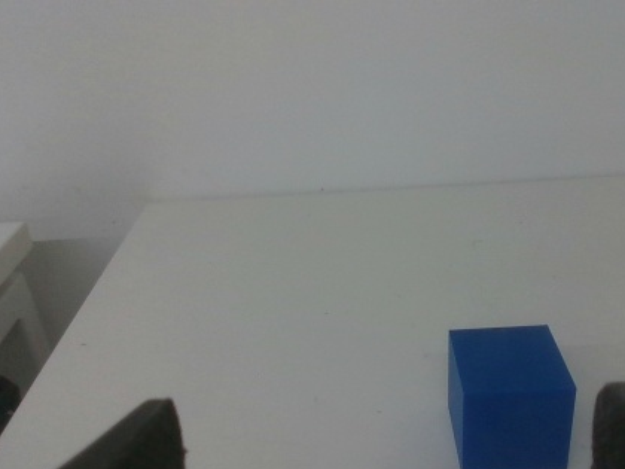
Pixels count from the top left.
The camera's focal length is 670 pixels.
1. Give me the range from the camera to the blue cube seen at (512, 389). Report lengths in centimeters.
29.3 cm
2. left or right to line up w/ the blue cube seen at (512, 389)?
Right
